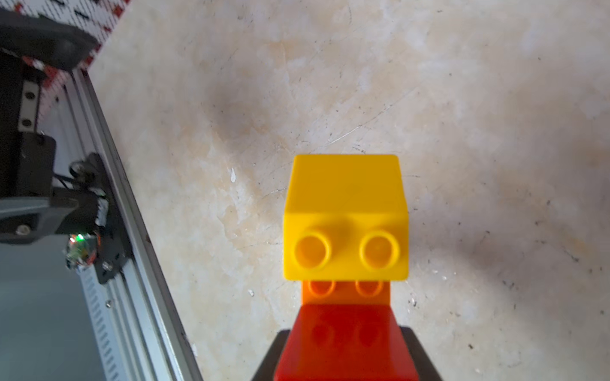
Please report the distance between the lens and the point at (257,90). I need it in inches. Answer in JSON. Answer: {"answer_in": 13.9}
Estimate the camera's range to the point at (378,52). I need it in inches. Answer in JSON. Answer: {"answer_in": 10.7}
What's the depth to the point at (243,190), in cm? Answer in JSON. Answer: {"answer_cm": 34.4}
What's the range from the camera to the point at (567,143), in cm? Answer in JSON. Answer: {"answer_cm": 18.2}
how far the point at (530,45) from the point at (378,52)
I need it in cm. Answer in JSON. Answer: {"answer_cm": 12.6}
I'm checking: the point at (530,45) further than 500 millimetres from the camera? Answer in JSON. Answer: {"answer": false}
